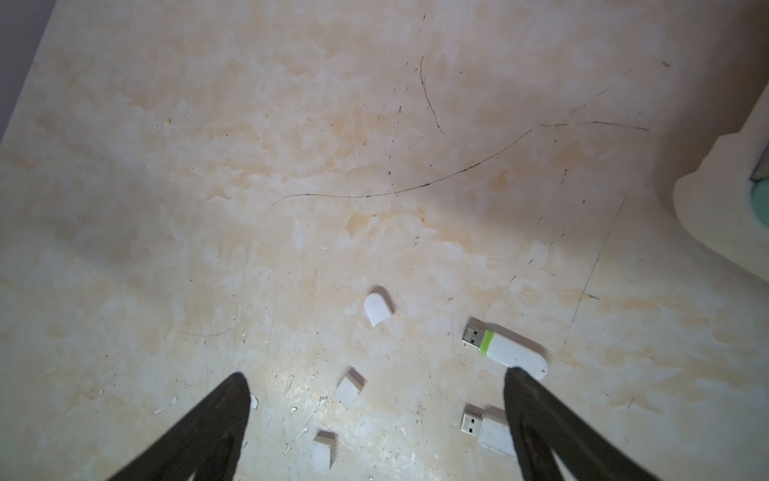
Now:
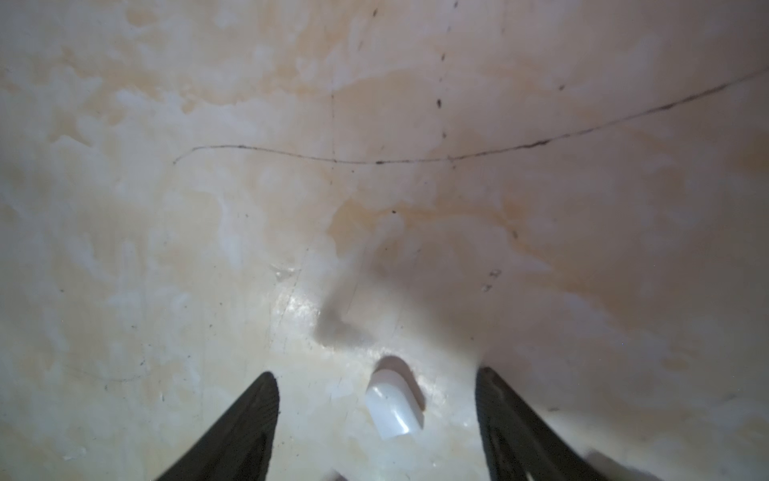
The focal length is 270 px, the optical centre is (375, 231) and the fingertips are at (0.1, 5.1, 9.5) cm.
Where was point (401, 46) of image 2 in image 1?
[374, 154]
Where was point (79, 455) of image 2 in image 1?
[169, 406]
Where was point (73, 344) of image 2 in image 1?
[188, 315]
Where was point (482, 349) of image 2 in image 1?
[416, 274]
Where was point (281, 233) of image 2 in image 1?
[324, 231]
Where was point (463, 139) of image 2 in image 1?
[399, 185]
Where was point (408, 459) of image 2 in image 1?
[388, 345]
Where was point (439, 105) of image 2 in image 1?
[389, 173]
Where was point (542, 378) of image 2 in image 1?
[443, 284]
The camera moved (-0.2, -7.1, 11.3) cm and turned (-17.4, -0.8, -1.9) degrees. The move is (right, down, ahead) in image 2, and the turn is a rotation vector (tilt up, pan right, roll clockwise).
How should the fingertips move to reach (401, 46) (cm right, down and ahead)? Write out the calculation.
Same point in image 1: (374, 154)
Lens distortion: small, but non-square pixels can throw off triangulation
Depth ≈ 8.3 cm
Right of the camera ≈ 0.8 cm
Down from the camera ≈ -5.3 cm
From the fingertips = (right, down, depth) - fingertips = (0.8, -5.3, 8.3) - (0.1, 5.1, 9.5) = (0.7, -10.4, -1.2) cm
Would closing now pinch that exact spot? no
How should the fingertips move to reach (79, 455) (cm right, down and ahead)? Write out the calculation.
Same point in image 1: (169, 406)
Lens distortion: small
Corrected for the turn = (169, 406) rotated by (17.4, 0.8, 1.9) degrees = (196, 299)
Shift in y = 299 - 455 = -156 px
Pixels from centre = 299 - 231 = 68 px
Depth = (focal length * move down - pixels from centre * move ahead) / shift = (270 * (-7.1) - 68 * 11.3) / (-156) = (-1917 - 768.4) / (-156) = -2685.4 / (-156) = 17.2 cm
Right of the camera ≈ -18.8 cm
Down from the camera ≈ 13.4 cm
From the fingertips = (right, down, depth) - fingertips = (-18.8, 13.4, 17.2) - (0.1, 5.1, 9.5) = (-18.9, 8.3, 7.7) cm
Would closing now pinch that exact spot? no
